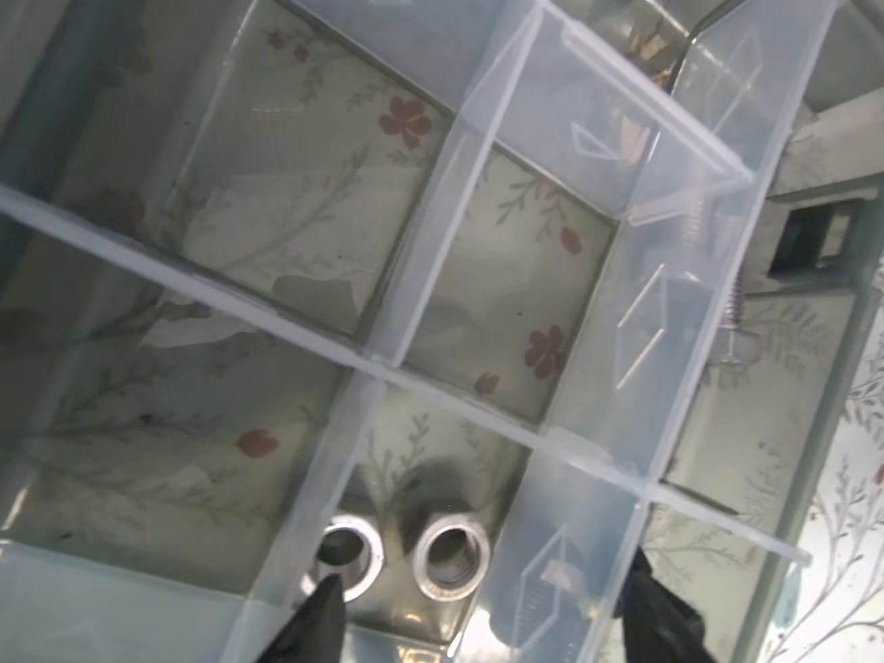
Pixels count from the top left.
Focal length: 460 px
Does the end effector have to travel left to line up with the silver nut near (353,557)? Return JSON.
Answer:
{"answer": true}
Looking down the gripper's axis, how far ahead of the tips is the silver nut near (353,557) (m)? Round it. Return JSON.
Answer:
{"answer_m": 0.03}
